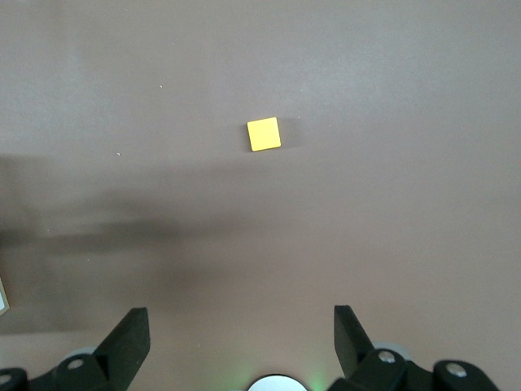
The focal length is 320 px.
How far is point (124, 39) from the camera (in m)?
0.551
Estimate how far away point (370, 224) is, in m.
0.605
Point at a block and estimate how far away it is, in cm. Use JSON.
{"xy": [264, 138], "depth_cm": 53.5}
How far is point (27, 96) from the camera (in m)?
0.583
